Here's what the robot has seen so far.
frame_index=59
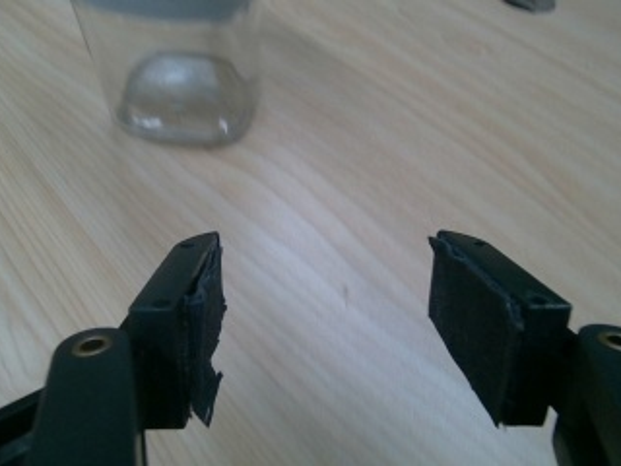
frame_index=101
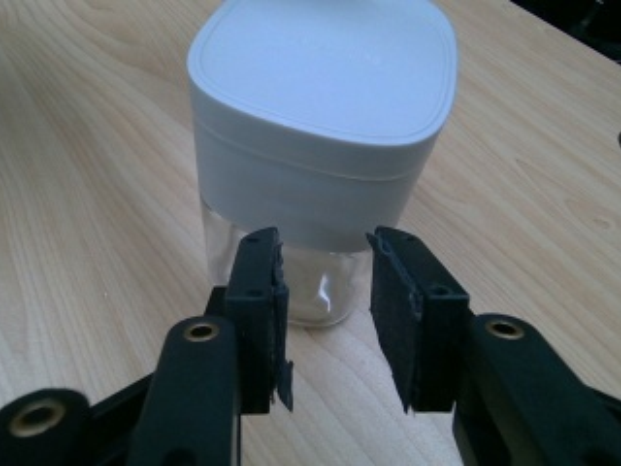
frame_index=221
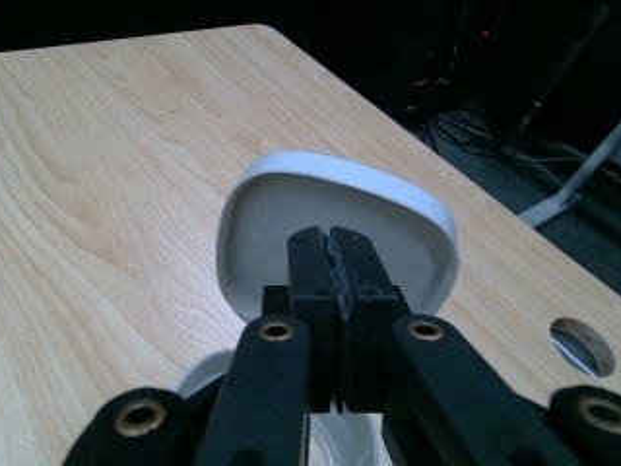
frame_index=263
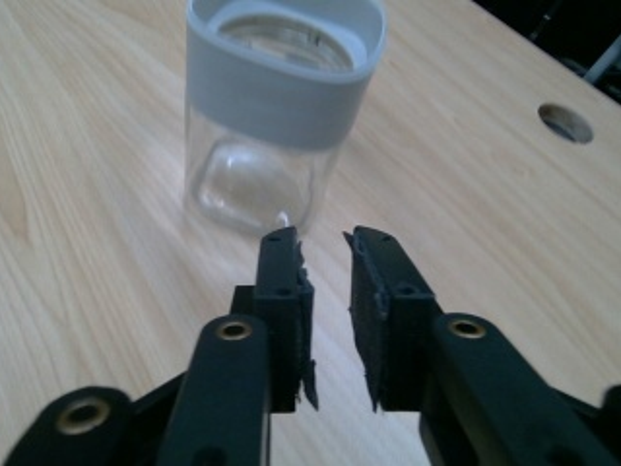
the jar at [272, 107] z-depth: 170 mm
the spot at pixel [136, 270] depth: 199 mm
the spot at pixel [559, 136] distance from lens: 356 mm
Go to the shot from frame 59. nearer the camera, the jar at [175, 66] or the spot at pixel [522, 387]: the spot at pixel [522, 387]
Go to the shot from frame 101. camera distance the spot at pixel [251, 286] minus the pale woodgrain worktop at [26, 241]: -122 mm
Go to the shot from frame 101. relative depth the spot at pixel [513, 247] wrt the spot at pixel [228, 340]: 174 mm
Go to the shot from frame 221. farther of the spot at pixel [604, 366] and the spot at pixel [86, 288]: the spot at pixel [604, 366]
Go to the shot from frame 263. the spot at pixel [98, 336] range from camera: 178 mm
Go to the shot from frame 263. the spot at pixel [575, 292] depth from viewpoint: 260 mm
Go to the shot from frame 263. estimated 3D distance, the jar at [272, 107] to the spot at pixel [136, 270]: 101 mm
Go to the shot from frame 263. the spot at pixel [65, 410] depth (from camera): 56 mm
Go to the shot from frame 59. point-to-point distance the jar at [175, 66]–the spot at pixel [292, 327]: 142 mm
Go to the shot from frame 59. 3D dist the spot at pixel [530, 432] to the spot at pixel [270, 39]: 248 mm
